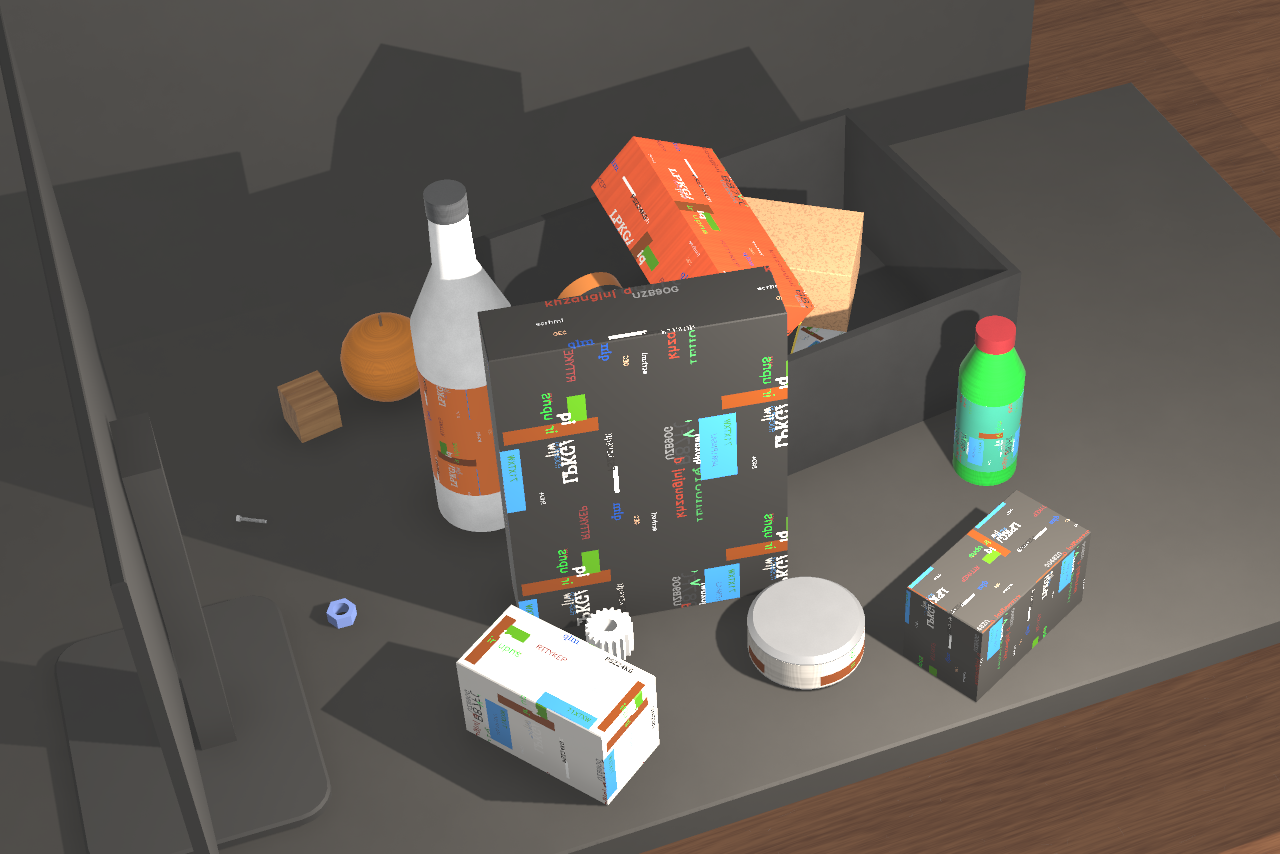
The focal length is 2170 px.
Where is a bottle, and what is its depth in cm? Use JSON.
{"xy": [989, 405], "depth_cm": 164.5}
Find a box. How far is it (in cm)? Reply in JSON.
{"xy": [689, 218], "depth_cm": 165.1}
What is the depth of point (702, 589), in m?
1.61
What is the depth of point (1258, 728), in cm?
227.4
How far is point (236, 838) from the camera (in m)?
1.48
